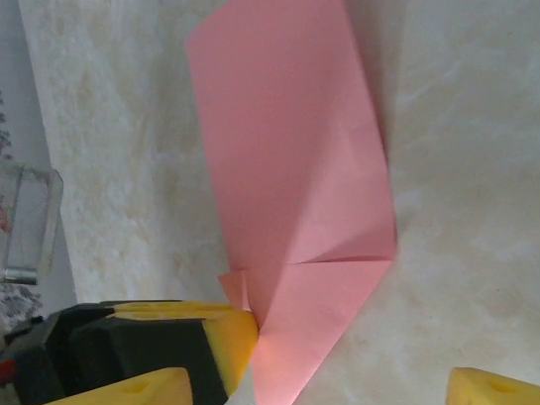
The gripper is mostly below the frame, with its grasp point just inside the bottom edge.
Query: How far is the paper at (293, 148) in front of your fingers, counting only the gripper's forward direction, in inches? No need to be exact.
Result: 4 in
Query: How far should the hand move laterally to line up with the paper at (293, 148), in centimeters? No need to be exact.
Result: 1 cm left
